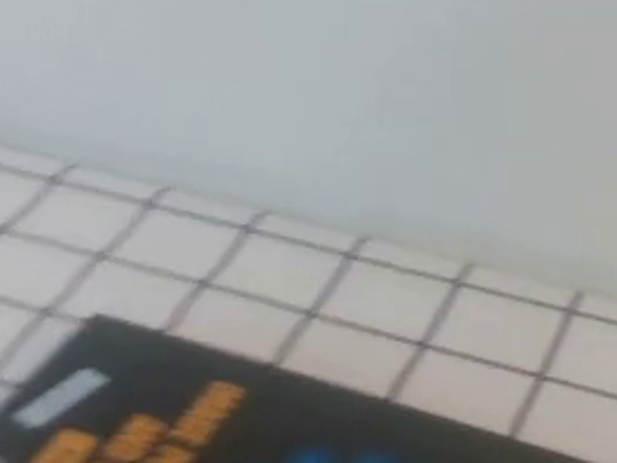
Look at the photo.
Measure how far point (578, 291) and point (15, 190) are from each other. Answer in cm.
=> 25.5
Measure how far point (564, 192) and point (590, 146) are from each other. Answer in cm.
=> 2.6
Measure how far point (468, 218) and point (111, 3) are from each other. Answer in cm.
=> 17.4
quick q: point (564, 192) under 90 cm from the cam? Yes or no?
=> yes
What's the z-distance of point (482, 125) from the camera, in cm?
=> 54.8
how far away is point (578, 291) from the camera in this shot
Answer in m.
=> 0.571
